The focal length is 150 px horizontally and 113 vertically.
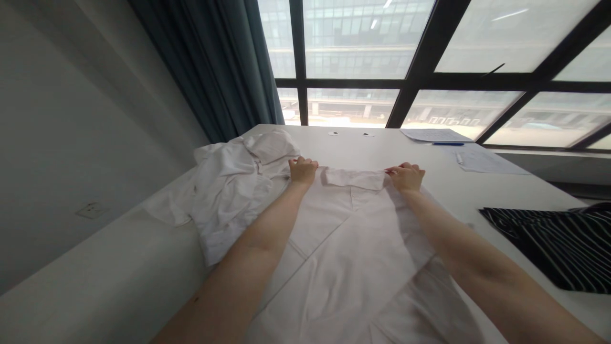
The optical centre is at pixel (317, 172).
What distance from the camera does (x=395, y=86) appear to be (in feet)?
3.645

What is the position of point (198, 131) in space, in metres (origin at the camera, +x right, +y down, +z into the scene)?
(-0.951, -0.429, 1.189)

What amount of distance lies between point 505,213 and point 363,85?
1.335 meters

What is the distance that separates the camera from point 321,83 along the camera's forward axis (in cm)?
123.0

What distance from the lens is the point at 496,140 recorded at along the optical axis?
4.198ft

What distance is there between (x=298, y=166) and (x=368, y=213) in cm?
24.9

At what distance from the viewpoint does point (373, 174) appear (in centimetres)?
46.7

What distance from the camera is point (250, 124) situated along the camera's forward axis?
48.29 inches

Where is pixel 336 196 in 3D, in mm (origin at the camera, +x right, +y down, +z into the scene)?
(54, 94, 426)

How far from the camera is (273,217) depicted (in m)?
0.250

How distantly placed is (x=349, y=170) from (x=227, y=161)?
0.366 m

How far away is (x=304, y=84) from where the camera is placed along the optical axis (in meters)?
1.113

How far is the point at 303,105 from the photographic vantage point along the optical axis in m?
1.262

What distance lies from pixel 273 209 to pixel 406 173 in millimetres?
362

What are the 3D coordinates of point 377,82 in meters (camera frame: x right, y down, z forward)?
(0.450, -0.897, 1.129)

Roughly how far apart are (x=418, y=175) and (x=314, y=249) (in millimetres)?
367

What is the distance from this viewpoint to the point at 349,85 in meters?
1.244
